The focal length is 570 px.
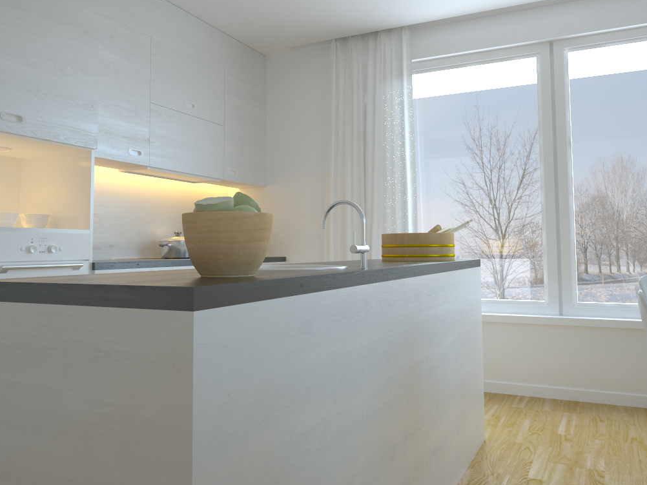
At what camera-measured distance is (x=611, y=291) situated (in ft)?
12.5

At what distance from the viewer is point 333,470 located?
4.61 ft

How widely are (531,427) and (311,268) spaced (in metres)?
2.20

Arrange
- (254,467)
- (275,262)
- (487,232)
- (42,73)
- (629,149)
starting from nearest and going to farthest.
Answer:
1. (254,467)
2. (42,73)
3. (629,149)
4. (487,232)
5. (275,262)

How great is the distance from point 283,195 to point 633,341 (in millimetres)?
2781

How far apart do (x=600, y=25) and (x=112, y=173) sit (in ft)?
11.3

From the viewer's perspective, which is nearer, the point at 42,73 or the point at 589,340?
the point at 42,73

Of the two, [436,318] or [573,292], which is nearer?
[436,318]

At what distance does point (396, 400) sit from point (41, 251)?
1.88 meters

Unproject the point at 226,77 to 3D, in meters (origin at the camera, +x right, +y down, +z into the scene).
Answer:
(-0.76, -1.29, 4.40)

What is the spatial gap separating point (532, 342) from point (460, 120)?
5.51ft

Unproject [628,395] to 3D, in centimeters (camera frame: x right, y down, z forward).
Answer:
(194, 97, 368)

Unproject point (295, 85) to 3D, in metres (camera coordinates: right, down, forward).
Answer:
(-0.24, -1.33, 4.78)

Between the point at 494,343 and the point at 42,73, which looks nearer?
the point at 42,73

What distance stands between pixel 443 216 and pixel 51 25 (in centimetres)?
287

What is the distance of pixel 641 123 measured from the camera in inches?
147

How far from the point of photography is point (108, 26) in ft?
10.9

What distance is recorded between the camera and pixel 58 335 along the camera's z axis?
1077 mm

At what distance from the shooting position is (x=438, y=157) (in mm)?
4333

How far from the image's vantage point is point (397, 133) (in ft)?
14.2

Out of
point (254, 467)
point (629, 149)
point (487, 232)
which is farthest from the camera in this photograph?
point (487, 232)

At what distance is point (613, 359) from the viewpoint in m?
3.73

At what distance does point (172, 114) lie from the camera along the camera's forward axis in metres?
3.85
